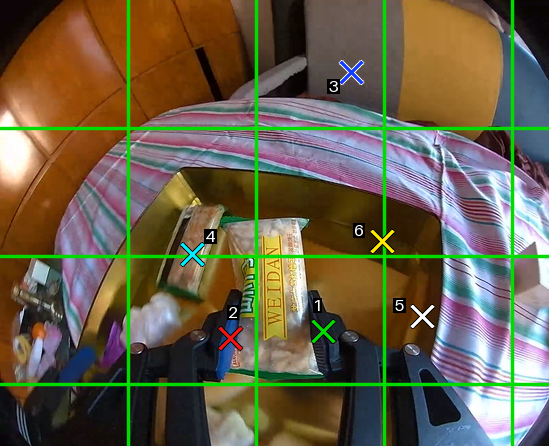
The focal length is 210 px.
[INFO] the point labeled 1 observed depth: 8.1 centimeters
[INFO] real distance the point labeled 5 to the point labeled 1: 9.4 centimeters
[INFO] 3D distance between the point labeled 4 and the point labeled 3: 82.1 centimeters
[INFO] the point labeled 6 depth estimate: 17.8 centimeters
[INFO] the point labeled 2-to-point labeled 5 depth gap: 3.2 centimeters
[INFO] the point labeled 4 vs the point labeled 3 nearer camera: the point labeled 4
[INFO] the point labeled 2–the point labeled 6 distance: 15.8 centimeters
